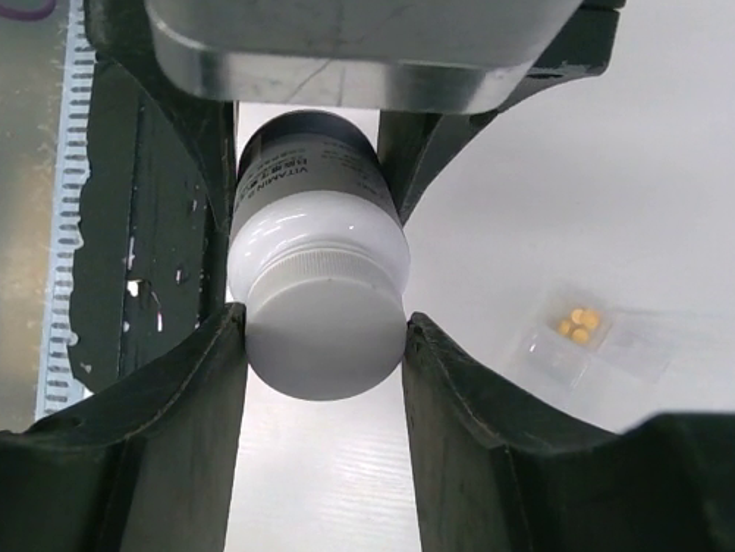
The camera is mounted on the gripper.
- Determine whether the spot at (344, 300) or the spot at (440, 504) is closer to the camera.
- the spot at (440, 504)
- Estimate the camera's range to the spot at (704, 345).
- about 39.0 centimeters
- Compute the depth of the spot at (236, 389) in camera coordinates.
- about 12.8 centimeters
